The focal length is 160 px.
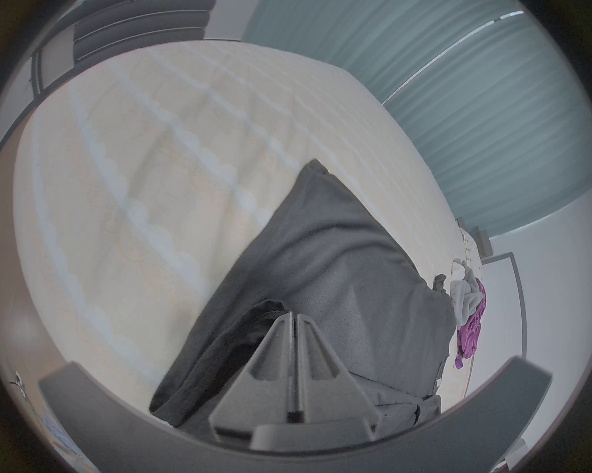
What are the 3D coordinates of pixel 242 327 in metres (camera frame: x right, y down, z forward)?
(-0.036, 0.063, 0.099)

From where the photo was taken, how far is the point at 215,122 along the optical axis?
0.141 meters

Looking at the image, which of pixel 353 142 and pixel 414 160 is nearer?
pixel 353 142

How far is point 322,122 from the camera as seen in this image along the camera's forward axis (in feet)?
0.828

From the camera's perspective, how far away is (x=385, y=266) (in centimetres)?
20.9

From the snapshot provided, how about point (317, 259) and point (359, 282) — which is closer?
point (317, 259)

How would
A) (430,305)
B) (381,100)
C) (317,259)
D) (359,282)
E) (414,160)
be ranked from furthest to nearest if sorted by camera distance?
(381,100), (414,160), (430,305), (359,282), (317,259)

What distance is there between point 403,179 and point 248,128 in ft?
1.399

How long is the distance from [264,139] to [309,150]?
66 millimetres

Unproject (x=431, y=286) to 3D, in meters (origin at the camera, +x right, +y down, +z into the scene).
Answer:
(0.320, 0.117, 0.297)

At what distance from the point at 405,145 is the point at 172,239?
0.959m

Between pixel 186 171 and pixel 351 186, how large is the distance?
0.208 m

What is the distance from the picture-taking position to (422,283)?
0.247m

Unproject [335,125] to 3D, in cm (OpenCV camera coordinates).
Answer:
(7.9, -22.0, 27.2)

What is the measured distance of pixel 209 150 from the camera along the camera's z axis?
0.426 ft

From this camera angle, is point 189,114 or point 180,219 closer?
point 180,219

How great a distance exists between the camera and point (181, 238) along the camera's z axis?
0.335 feet

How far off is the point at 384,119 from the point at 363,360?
0.899m

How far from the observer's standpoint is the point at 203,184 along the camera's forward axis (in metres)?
0.120

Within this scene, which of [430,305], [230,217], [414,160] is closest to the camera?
[230,217]

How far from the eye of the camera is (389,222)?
0.256 meters

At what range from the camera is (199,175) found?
0.392ft

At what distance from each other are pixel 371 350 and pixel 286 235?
0.543ft
